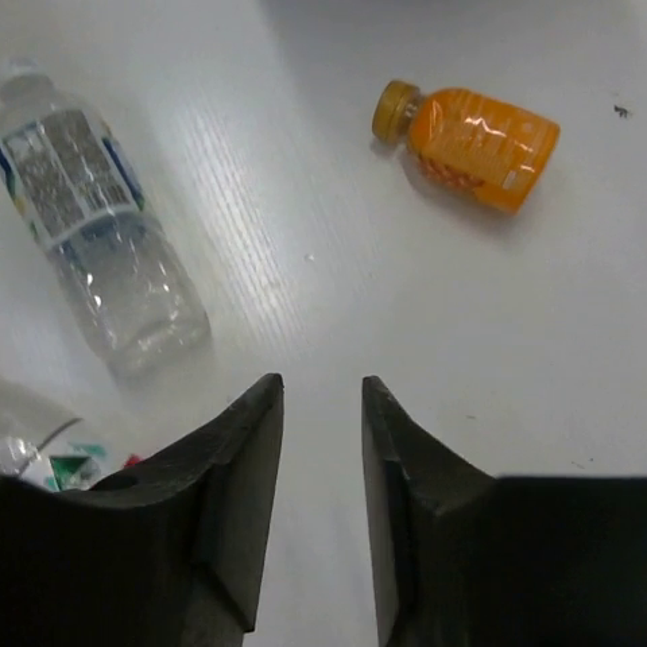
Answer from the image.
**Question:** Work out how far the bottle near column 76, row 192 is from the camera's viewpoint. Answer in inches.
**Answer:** I'd say 11.3 in.

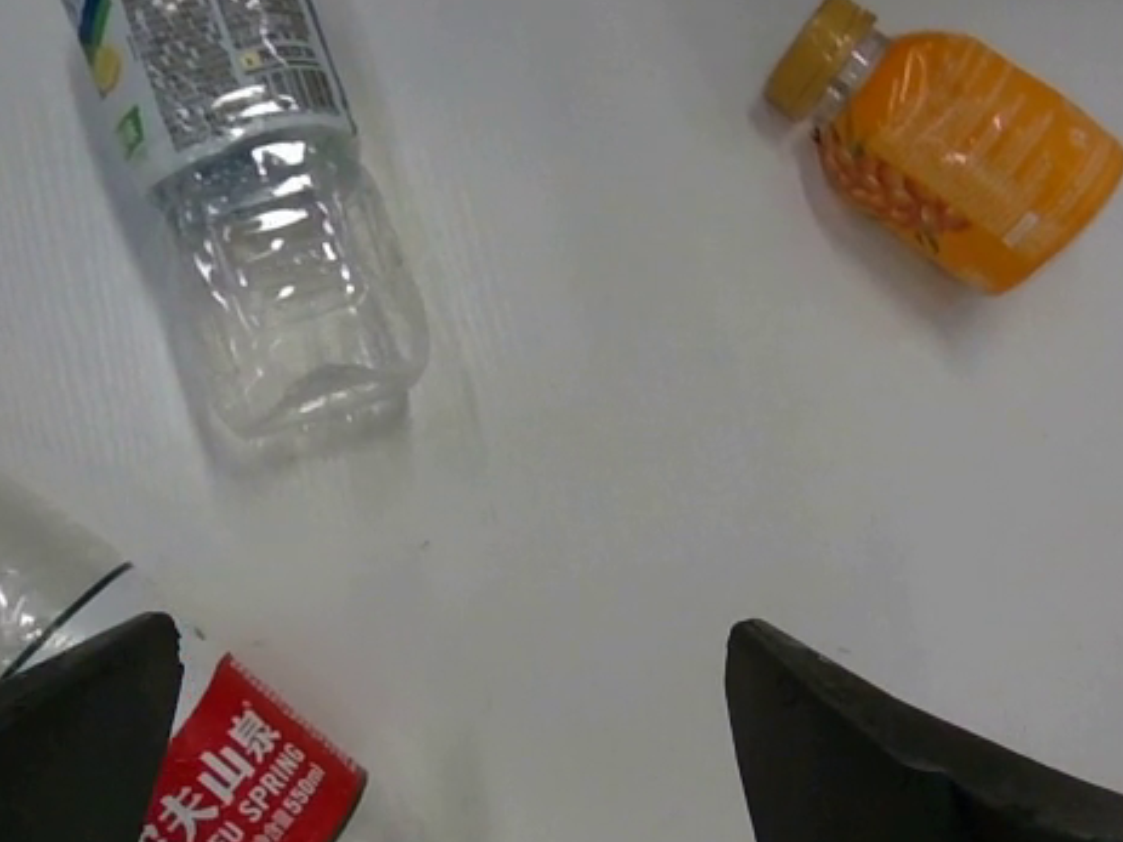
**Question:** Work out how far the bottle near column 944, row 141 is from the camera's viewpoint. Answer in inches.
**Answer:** I'd say 12.4 in.

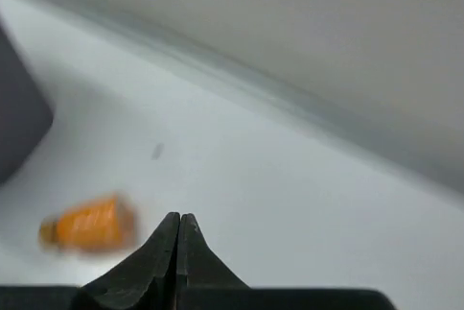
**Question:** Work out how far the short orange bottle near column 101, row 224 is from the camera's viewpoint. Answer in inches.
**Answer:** I'd say 18.6 in.

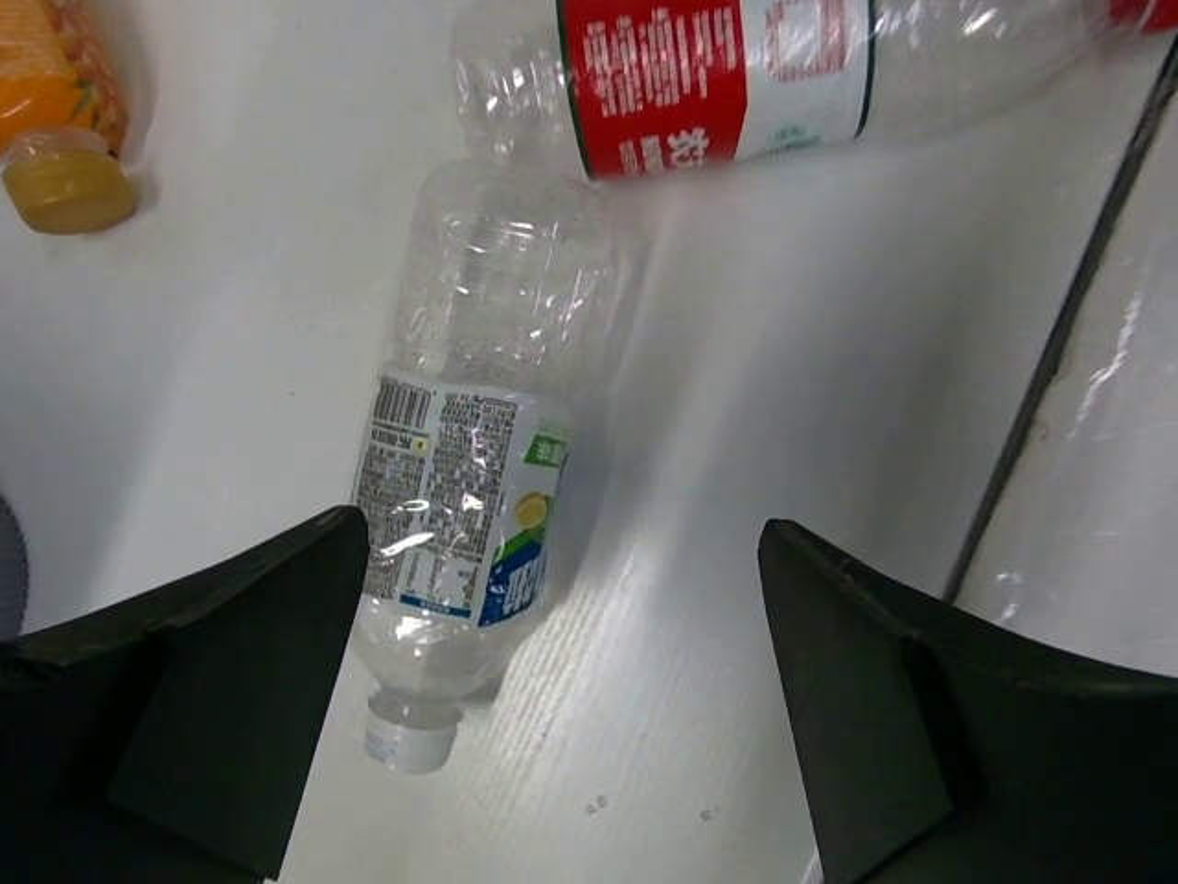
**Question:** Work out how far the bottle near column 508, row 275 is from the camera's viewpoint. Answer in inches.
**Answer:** I'd say 10.9 in.

